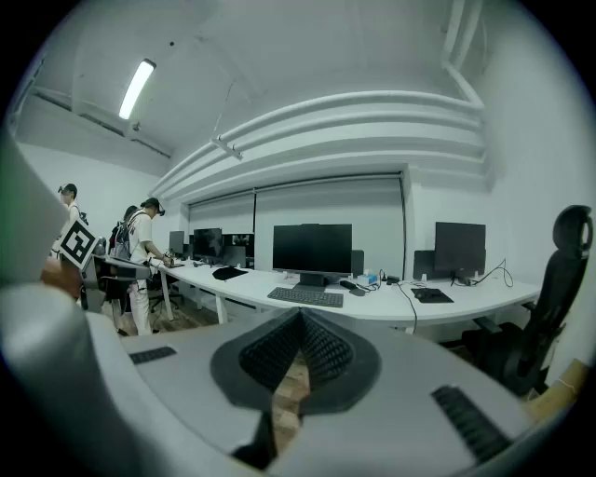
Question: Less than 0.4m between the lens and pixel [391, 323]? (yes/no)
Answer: No.

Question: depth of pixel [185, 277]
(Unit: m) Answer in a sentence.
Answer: The camera is separated from pixel [185, 277] by 1.07m.

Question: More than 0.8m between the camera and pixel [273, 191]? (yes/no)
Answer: Yes.

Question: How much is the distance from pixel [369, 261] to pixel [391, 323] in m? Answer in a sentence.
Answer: The distance separating pixel [369, 261] and pixel [391, 323] is roughly 0.90m.

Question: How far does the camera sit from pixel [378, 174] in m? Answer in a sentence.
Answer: Relative to the camera, pixel [378, 174] sits at a depth of 1.30m.

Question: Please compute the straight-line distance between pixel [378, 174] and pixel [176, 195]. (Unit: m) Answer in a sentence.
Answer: Pixel [176, 195] lies at a distance from pixel [378, 174] of about 3.70m.

